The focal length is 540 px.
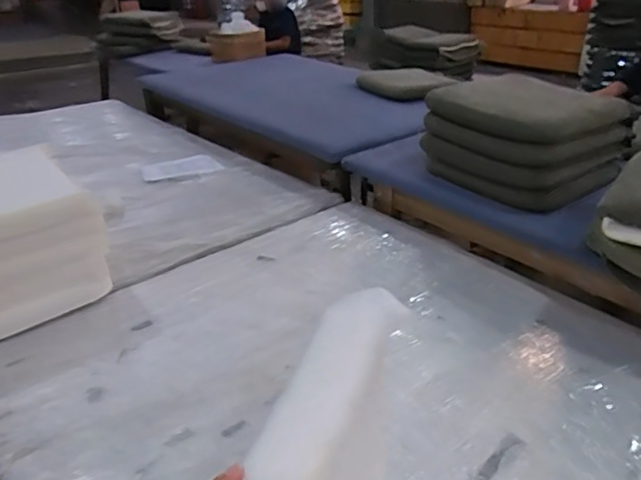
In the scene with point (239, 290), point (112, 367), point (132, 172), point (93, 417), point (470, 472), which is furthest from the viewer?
point (132, 172)

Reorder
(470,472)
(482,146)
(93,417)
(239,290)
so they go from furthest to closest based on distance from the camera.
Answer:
(482,146) → (239,290) → (93,417) → (470,472)

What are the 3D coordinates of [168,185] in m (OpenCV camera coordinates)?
(-0.563, -0.203, 1.996)

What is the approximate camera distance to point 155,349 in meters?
1.19

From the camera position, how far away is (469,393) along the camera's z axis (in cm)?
105.6

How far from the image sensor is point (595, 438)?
0.93 metres

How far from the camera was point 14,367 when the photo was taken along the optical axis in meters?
1.16

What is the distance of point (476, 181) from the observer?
1557mm

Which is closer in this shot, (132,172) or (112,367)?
(112,367)

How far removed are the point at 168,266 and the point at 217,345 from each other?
0.41 m

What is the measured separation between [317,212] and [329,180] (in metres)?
0.24

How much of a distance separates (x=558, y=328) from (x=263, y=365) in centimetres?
67.1

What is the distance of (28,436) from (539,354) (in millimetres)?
1011

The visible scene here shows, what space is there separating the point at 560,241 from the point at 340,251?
1.855 feet

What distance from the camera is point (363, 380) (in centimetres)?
54.2

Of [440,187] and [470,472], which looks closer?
[470,472]

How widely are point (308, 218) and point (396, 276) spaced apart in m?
0.42

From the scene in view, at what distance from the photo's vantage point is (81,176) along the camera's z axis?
85.75 inches

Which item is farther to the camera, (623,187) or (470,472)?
(623,187)

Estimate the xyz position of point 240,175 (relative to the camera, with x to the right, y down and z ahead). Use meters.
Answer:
(-0.312, -0.252, 2.109)

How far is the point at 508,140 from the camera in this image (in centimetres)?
144.1

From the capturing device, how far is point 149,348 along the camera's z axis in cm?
120.0

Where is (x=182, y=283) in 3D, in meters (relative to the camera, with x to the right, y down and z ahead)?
(-0.361, 0.113, 1.412)
